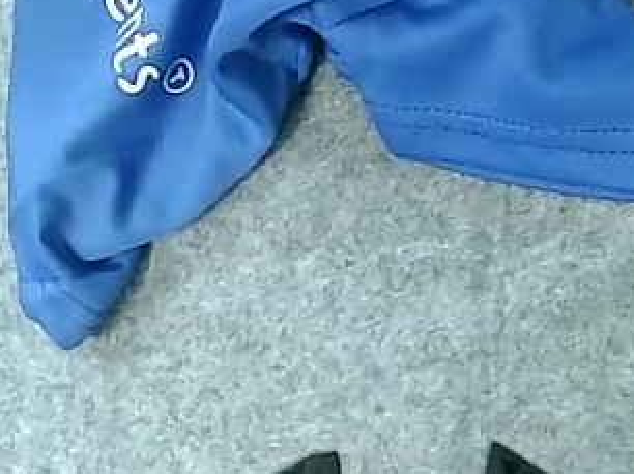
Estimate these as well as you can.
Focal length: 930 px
distance camera the blue shirt at (359, 7)
Measure in cm. Answer in JSON. Answer: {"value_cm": 26.1}
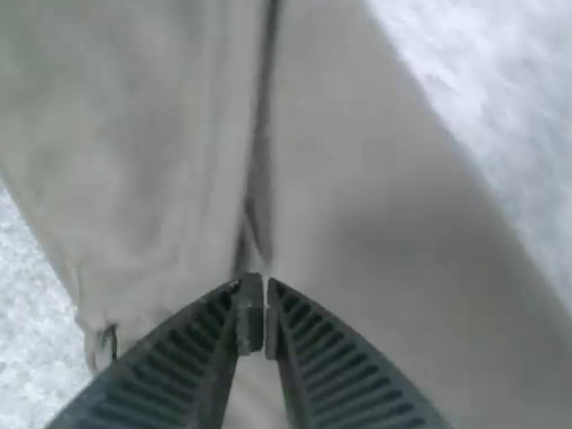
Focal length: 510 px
distance camera the olive shirt at (152, 106)
Measure in cm. Answer in JSON. Answer: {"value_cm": 15.8}
